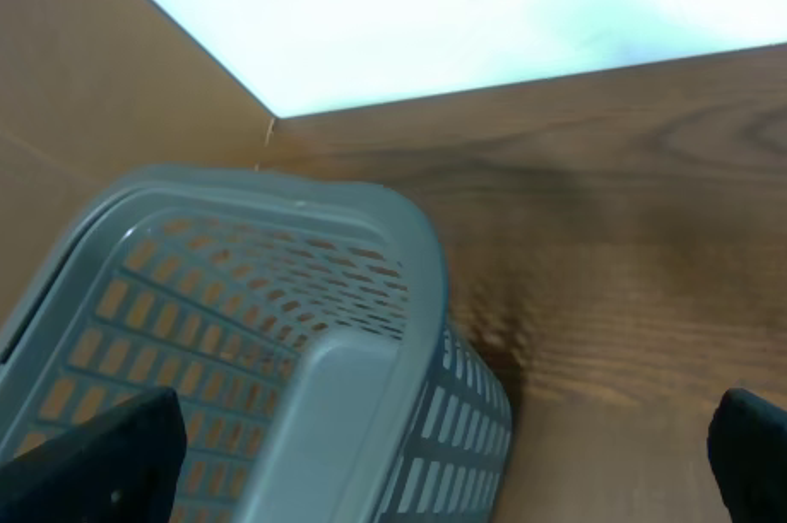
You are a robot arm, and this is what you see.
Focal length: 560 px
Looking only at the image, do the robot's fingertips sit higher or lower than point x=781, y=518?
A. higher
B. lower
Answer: A
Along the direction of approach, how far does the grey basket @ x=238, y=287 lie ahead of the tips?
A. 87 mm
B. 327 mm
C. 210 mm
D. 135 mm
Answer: B
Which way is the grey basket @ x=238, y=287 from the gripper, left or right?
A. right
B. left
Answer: B
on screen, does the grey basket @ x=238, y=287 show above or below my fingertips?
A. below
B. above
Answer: B
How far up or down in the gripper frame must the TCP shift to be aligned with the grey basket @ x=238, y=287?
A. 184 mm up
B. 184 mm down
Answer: B
